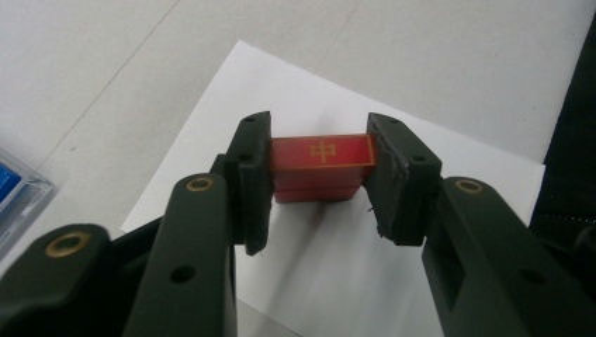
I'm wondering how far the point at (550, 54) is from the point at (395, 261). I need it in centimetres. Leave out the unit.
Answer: 12.6
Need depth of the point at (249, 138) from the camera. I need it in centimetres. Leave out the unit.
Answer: 9.3
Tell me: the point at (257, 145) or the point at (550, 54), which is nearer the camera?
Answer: point at (257, 145)
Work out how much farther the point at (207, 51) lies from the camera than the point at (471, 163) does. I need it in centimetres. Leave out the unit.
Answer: 2.7
